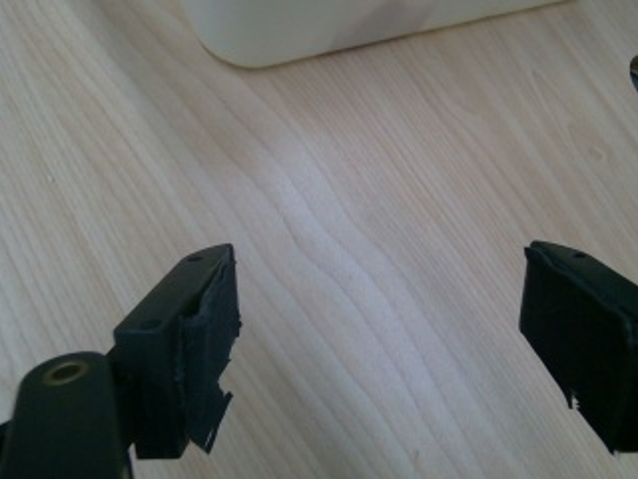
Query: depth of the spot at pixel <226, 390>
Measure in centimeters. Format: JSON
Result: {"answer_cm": 16.0}
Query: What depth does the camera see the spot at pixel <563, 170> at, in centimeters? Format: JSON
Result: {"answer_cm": 23.8}
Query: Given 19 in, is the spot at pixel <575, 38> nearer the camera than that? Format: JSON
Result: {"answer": true}
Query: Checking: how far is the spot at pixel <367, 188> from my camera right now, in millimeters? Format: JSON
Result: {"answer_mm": 200}
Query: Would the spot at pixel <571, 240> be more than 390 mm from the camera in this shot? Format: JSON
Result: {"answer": false}
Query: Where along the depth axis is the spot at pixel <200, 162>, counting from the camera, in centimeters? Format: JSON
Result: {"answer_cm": 18.3}
